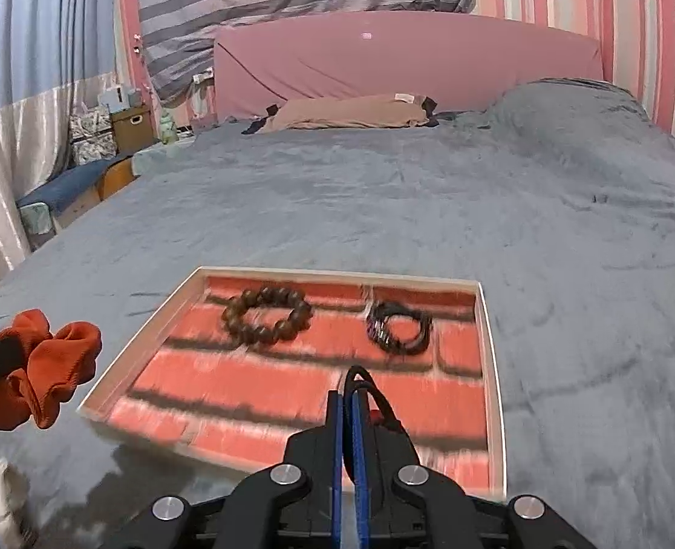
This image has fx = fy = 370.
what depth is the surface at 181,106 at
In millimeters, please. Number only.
1921
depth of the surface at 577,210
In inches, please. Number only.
23.6
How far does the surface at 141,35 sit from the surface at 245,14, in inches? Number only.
25.3
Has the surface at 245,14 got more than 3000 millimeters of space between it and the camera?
No
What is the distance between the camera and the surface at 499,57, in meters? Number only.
1.442
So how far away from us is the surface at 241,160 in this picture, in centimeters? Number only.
104.0
